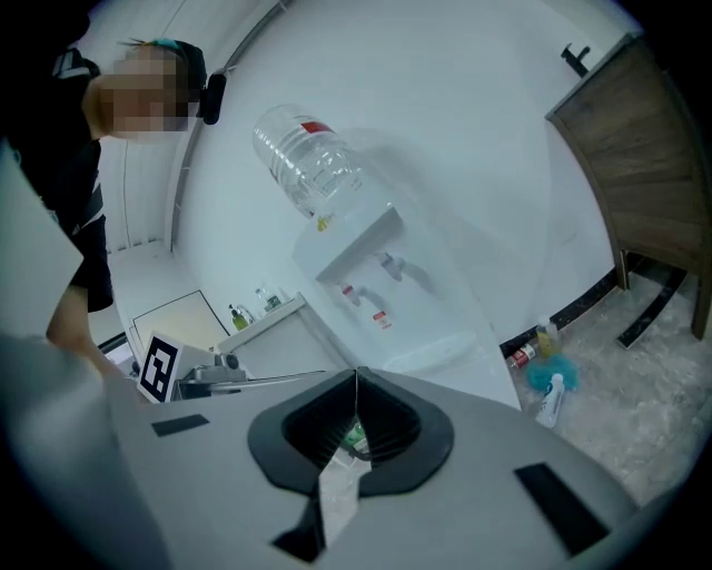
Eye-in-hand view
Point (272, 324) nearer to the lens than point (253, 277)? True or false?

True.

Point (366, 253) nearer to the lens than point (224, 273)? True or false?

True.

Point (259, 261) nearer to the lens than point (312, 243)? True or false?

False.

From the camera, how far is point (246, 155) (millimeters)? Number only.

736

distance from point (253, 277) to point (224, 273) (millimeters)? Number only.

462

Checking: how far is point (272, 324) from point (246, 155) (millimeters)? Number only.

978

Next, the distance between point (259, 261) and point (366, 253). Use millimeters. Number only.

862

